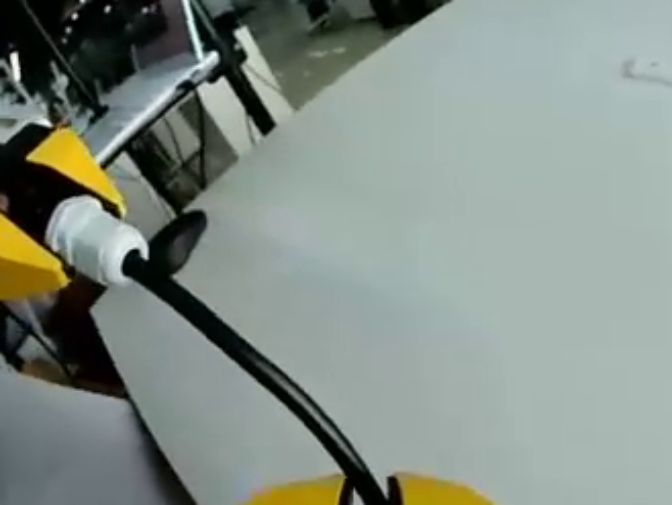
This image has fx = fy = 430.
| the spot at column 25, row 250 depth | 106 millimeters |
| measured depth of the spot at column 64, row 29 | 3910 millimeters |
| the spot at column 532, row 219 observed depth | 302 millimeters |
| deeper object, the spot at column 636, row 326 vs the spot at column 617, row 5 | The spot at column 617, row 5 |
